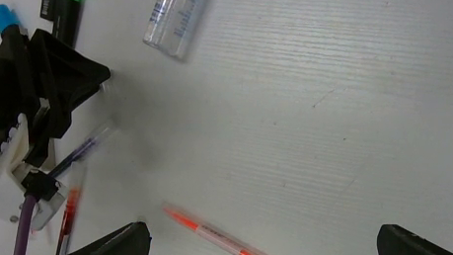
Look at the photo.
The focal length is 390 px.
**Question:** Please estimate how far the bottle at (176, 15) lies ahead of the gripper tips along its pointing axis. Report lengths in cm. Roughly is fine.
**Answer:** Close to 25 cm.

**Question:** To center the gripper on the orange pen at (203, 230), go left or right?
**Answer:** Left, judging by the image.

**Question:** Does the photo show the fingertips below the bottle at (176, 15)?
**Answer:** Yes.

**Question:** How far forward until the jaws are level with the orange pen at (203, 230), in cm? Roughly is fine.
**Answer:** Around 11 cm to go.

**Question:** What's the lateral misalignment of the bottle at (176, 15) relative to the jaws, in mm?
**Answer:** For the bottle at (176, 15): 76 mm to the left.

